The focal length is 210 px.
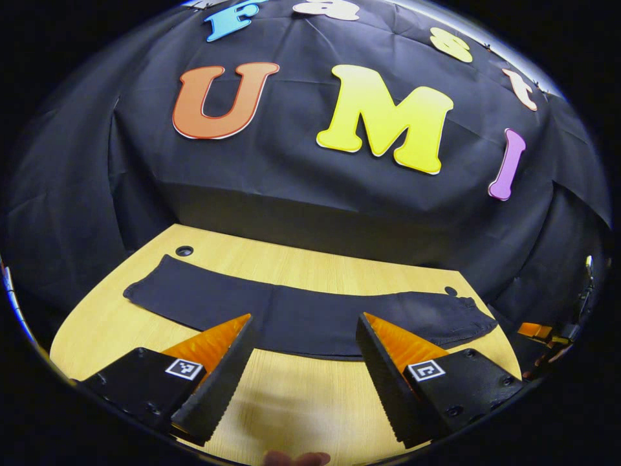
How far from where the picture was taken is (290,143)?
44.6 centimetres

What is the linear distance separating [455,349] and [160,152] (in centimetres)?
97.7

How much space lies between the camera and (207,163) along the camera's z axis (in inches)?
18.59

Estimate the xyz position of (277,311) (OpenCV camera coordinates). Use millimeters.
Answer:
(-68, 180, 387)

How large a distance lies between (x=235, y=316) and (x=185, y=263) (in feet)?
0.70

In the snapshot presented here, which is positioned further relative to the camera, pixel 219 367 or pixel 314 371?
pixel 314 371

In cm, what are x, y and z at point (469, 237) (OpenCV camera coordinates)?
(53.5, 1.3, 54.9)

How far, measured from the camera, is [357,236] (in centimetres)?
57.4

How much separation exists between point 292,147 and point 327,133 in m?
0.09

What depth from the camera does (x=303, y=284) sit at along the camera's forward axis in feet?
1.61

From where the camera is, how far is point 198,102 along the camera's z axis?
0.38 meters

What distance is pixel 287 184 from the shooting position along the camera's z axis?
1.637ft

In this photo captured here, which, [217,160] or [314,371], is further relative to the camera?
[217,160]

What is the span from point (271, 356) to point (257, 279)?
0.734 ft

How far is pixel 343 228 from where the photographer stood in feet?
1.84

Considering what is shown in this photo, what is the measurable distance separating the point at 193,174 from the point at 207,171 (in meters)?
0.05

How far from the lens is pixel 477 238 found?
0.55 meters

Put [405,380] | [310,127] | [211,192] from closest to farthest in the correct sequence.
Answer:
[405,380] → [310,127] → [211,192]

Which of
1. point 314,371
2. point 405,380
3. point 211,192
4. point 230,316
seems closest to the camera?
point 405,380

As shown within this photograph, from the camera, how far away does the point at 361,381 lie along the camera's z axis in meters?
0.26

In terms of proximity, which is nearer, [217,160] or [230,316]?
[230,316]

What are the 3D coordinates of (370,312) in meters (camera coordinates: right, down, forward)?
(0.135, 0.202, 0.420)

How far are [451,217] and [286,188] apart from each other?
0.49m
